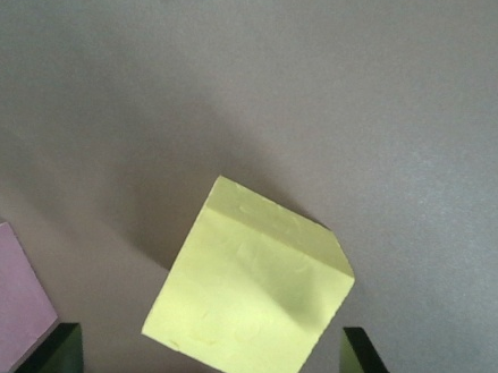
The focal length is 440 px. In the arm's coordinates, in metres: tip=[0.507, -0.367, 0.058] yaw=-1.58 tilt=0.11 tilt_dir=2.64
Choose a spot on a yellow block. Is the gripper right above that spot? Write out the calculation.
Yellow block: pixel (247, 297)
Spot straight below the gripper: (213, 339)
Error right in the picture ≈ 0.013 m
Error up in the picture ≈ 0.017 m
Picture right, in the arm's axes = (cos(yaw), sin(yaw)) = (cos(-1.58), sin(-1.58)) = (-0.009, -1.000)
Picture up, in the arm's axes = (-sin(yaw), cos(yaw)) = (1.000, -0.009)
Move = error right × picture right + error up × picture up = 0.013 × (-0.009, -1.000) + 0.017 × (1.000, -0.009) = (0.017, -0.013) m
New position = tip + move = (0.507, -0.367) + (0.017, -0.013) = (0.524, -0.380) m
Length of the move = √(0.017² + (-0.013)²) = 0.021 m
Lined up (within 0.02 m)? 0.021 ≥ 0.02, so no
